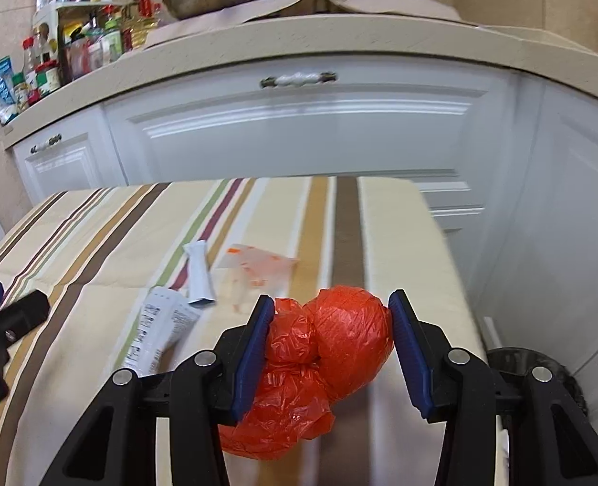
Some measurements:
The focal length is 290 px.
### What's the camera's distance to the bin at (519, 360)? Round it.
35 cm

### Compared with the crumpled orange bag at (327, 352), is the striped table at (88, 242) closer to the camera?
no

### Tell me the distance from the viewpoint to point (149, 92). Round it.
43 cm

